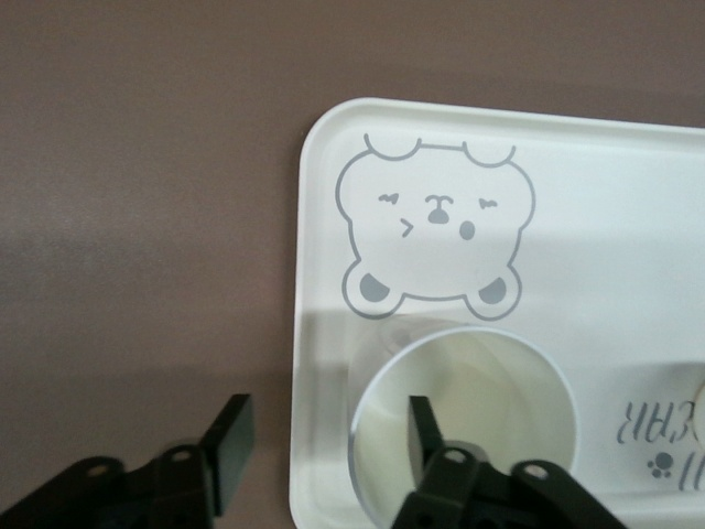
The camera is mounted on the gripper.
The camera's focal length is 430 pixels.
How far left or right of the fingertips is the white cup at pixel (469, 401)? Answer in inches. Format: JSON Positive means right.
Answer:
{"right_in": 2.5}
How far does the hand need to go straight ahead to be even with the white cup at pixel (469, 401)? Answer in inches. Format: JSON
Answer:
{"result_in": 1.5}
